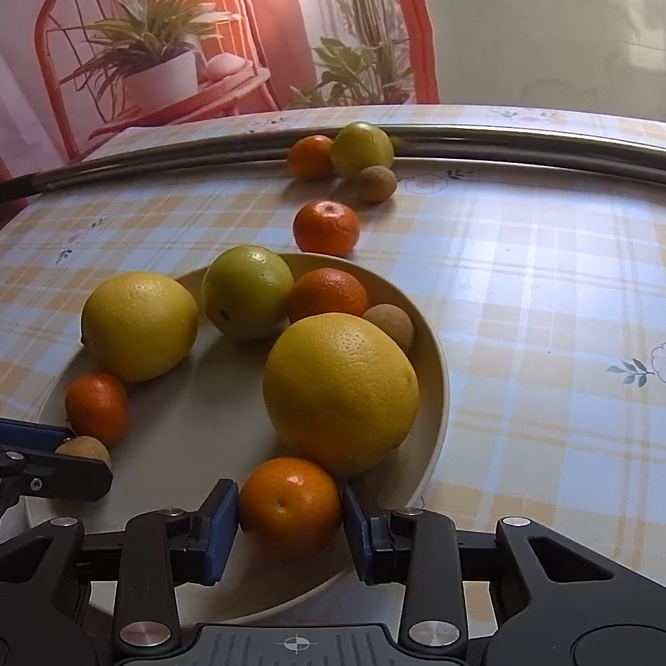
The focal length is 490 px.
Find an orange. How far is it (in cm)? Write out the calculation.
Location: (289, 498)
Edges: (253, 472), (330, 544)
Size in pixels = sqrt((330 - 253)**2 + (544 - 472)**2) = 105 px
Actual size ~ 3.0 cm
Depth = focal length * actual size / size in pixels = 490 * 3.0 / 105 = 14.0 cm
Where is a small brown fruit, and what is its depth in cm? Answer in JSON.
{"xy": [377, 184], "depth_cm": 31.0}
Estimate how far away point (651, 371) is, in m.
0.182
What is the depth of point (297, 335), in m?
0.171
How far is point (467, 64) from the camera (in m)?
1.108
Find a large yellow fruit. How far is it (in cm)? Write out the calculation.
Location: (340, 388)
Edges: (287, 328), (388, 452)
Size in pixels = sqrt((388 - 287)**2 + (452 - 328)**2) = 160 px
Actual size ~ 5.6 cm
Depth = focal length * actual size / size in pixels = 490 * 5.6 / 160 = 17.1 cm
